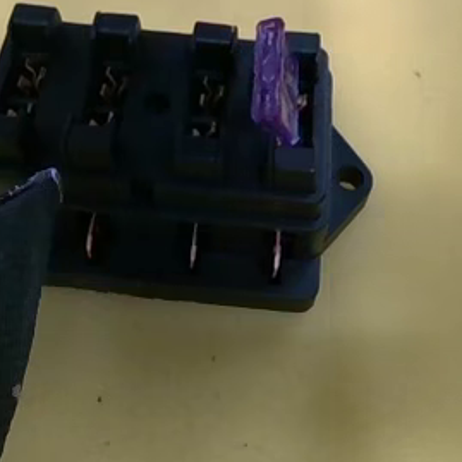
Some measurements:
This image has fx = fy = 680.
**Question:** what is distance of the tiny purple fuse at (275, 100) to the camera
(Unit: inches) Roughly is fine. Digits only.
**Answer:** 4

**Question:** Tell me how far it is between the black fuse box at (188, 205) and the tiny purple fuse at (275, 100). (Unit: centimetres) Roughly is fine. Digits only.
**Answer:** 2

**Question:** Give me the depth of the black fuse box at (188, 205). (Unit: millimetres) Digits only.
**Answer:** 116

